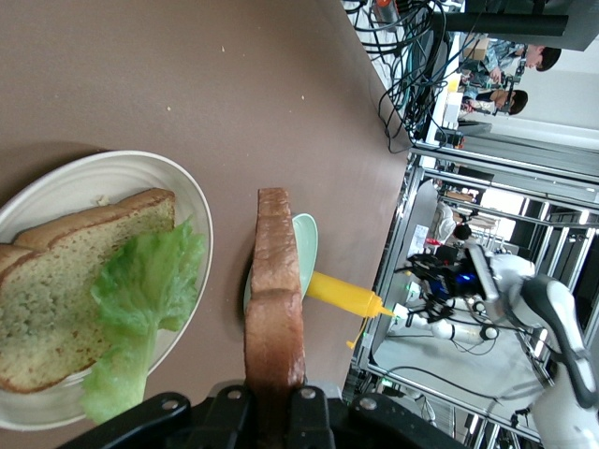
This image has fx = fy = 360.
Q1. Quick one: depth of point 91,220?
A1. approx. 228 mm

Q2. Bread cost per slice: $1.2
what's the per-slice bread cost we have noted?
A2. The bread cost is noted as $1.2 per slice.

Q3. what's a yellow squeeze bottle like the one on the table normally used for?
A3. dispensing sauce such as mustard

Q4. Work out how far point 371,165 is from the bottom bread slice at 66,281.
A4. approx. 774 mm

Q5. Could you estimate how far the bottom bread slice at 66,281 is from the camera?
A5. approx. 220 mm

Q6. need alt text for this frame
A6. Wrist camera view of a gripper holding a slice of bread over a brown table during a sandwich-making setup in a robotics lab.

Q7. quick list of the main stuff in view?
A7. Bread, lettuce, a white plate, a yellow squeeze bottle, a light green dish, black cables, a robot arm, metal framing and a few people in the background.

